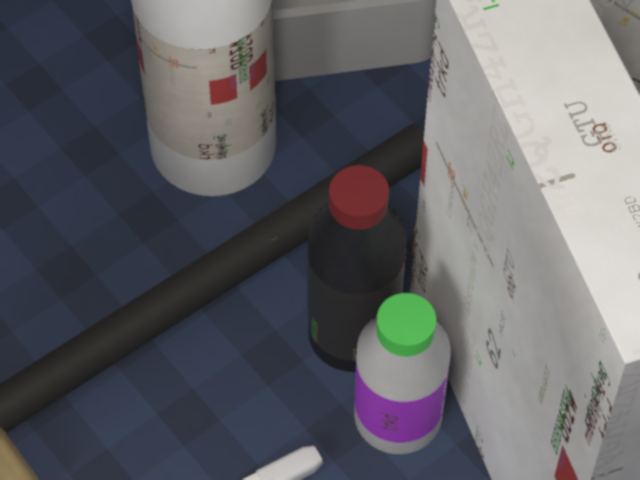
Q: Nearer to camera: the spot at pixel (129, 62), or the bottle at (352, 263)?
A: the bottle at (352, 263)
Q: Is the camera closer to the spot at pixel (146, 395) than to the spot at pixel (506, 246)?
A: no
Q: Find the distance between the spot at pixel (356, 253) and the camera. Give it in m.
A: 1.04 m
